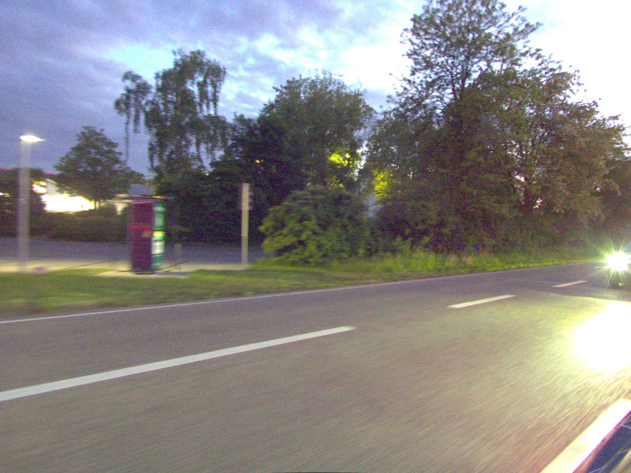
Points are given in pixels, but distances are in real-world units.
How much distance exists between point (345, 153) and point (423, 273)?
26.0 metres

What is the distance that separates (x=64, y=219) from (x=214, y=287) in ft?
77.0

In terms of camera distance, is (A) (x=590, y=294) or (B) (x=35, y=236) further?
(B) (x=35, y=236)

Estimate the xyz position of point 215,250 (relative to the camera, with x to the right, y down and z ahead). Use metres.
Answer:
(-6.70, 0.88, 26.35)

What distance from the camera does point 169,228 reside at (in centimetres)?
2838

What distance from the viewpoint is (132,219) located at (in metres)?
11.8

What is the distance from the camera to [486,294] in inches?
400

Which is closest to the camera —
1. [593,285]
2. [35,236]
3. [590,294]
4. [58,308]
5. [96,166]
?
[58,308]

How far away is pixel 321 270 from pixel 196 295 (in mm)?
6886

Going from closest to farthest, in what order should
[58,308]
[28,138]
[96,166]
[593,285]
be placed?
[58,308], [28,138], [593,285], [96,166]

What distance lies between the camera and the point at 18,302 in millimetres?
7308

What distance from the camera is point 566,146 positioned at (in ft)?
96.9

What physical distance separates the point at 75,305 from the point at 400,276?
10.1m

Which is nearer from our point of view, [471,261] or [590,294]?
[590,294]

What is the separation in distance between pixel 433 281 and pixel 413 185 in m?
9.96

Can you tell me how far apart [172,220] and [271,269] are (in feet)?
54.9

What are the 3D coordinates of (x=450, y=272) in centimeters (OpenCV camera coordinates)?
(533, 138, 1544)

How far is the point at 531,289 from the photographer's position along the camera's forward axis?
36.4 feet

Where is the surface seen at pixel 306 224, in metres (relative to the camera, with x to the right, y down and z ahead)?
(-0.41, -0.48, 16.99)

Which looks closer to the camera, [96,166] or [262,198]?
[262,198]

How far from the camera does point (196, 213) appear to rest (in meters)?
28.6

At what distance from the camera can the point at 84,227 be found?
2792cm

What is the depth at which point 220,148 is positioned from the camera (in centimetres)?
2958
